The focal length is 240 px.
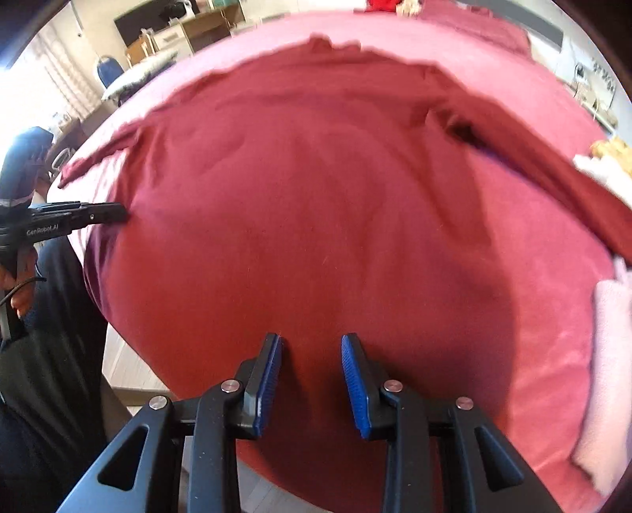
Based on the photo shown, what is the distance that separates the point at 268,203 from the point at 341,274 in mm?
74

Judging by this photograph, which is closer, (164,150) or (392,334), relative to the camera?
(392,334)

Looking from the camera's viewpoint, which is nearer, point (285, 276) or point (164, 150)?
point (285, 276)

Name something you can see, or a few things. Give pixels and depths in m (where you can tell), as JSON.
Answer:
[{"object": "plain dark red shirt", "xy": [316, 220], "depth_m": 0.154}, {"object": "pale pink towel", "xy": [608, 379]}, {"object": "pink bed", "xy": [553, 354]}]

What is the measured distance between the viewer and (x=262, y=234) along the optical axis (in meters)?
0.16

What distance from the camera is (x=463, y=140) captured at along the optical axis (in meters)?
0.16

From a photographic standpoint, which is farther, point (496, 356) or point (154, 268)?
point (154, 268)

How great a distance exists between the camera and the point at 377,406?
0.07 metres

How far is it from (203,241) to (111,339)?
1.23m

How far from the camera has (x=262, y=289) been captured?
14.6 cm

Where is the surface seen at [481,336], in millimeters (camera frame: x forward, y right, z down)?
(113, 98, 35)

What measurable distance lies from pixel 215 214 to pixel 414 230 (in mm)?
141

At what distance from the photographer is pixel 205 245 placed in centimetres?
16.4

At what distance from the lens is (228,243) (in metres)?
0.16

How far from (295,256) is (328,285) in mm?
28

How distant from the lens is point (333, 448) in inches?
4.33

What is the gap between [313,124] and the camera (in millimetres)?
183

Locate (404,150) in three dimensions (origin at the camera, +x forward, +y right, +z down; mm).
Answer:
(159, 71, -97)
